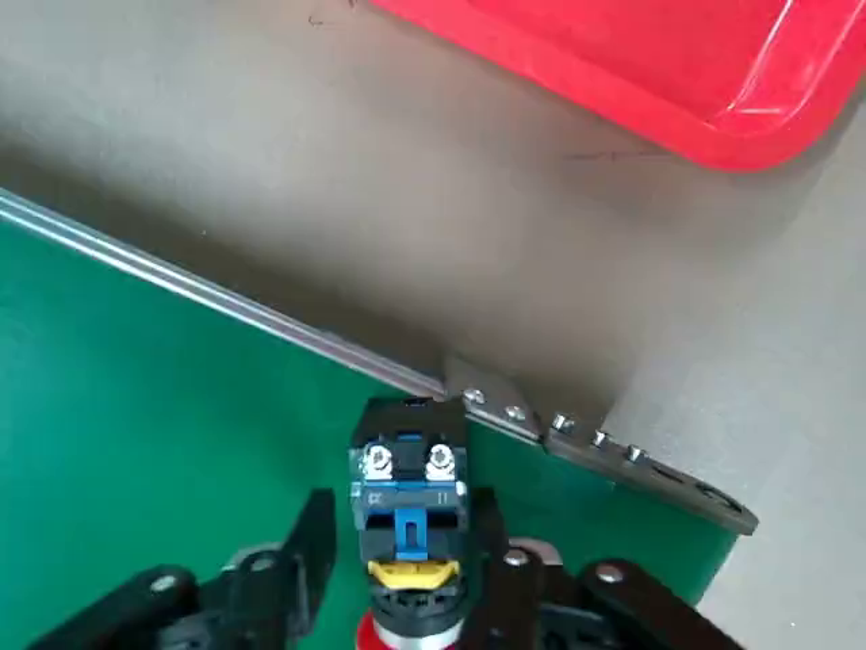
the red tray located at (735, 84) distance along gripper axis: 69 mm
Up/down (gripper camera) from the gripper's centerline to the red tray located at (735, 84): Up
the green tray located at (169, 432) depth along approach from the fingertips: 13 mm
